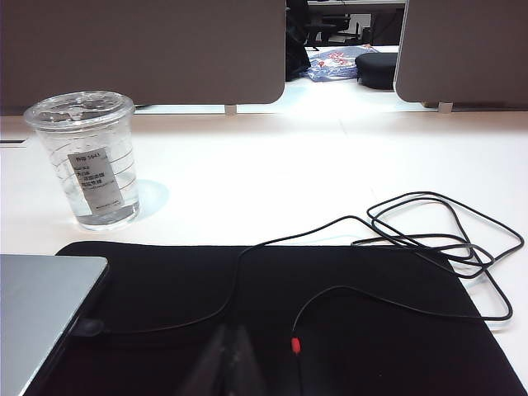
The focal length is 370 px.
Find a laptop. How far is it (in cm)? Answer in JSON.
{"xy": [48, 290], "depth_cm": 28.6}
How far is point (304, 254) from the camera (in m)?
0.347
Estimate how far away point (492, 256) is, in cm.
34.9
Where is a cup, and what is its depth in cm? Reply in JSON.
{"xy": [81, 127], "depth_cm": 33.0}
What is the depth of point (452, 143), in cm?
57.9
